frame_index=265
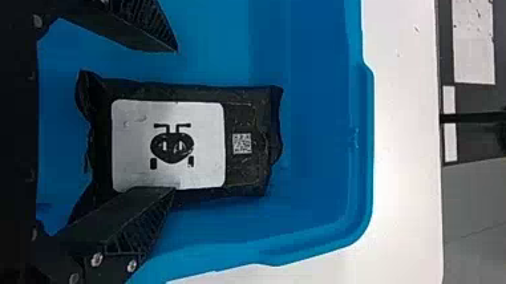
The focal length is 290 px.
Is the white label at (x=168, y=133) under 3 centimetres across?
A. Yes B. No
B.
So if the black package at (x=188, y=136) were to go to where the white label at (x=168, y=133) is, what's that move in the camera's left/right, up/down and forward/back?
1.0 centimetres left, 0.3 centimetres up, 0.6 centimetres back
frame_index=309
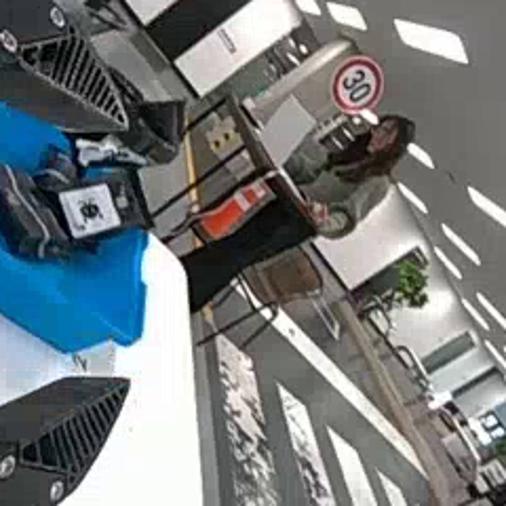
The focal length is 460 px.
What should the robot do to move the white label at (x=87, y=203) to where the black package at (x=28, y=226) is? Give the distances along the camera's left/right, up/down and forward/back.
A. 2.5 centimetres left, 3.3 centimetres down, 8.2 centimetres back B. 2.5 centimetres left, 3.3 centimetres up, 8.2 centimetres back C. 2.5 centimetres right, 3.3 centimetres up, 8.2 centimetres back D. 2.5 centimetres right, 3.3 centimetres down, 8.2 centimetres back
A.
